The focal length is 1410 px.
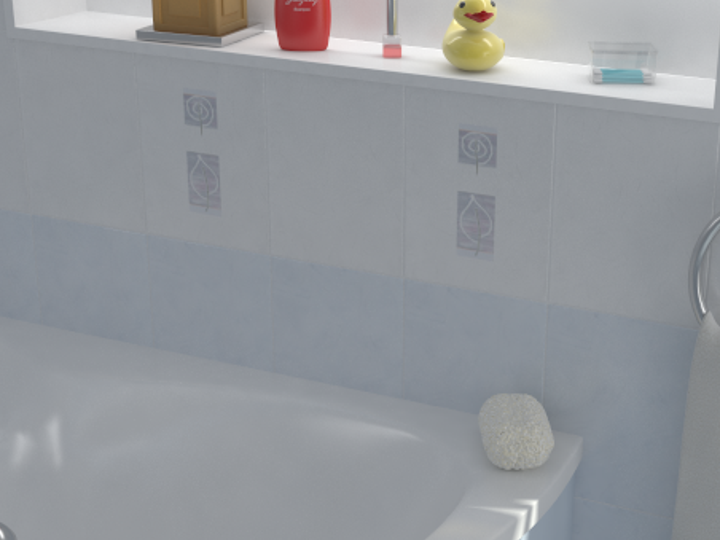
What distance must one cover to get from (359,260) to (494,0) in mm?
480

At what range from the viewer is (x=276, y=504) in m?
2.42

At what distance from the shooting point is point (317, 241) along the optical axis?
2388mm

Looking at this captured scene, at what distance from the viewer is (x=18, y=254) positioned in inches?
107

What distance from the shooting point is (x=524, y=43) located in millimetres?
2312

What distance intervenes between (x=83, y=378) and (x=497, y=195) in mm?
823

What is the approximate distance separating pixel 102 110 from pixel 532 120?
80cm

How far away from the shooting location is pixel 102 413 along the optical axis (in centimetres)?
248

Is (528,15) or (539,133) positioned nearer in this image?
(539,133)

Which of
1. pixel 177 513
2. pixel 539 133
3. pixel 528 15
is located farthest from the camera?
pixel 177 513

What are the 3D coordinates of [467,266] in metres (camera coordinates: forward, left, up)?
(2.27, -0.17, 0.01)

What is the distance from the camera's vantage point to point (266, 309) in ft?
8.14

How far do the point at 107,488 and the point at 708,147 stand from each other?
1.17m

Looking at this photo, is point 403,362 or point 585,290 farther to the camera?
point 403,362

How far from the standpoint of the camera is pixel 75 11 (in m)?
2.68

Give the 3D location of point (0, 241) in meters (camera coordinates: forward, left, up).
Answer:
(2.72, 0.67, 0.05)

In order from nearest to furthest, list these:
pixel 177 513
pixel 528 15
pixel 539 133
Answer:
1. pixel 539 133
2. pixel 528 15
3. pixel 177 513

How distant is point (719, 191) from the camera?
6.67 ft

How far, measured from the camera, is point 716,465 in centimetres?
209

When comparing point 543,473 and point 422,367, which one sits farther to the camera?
point 422,367

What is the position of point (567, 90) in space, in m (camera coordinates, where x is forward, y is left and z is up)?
(2.10, -0.31, 0.27)

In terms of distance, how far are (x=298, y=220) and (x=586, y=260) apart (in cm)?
51

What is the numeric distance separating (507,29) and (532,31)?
1.7 inches
